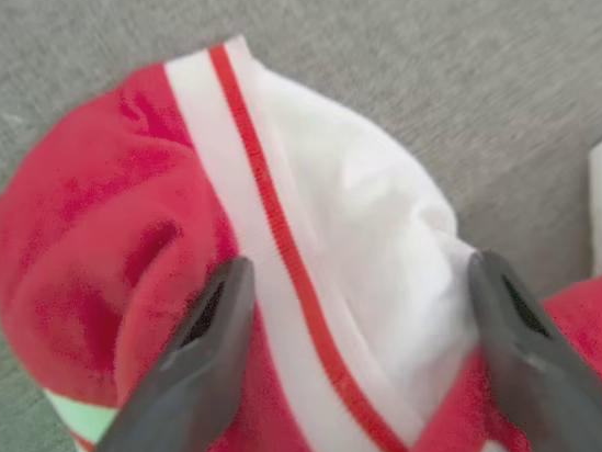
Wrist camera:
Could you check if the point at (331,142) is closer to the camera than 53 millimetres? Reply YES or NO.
NO

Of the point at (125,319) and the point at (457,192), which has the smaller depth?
The point at (125,319)

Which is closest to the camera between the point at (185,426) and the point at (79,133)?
The point at (185,426)

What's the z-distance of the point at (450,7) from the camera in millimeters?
125 millimetres

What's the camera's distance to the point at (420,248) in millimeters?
98 millimetres

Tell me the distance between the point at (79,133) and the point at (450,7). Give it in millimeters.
88 millimetres

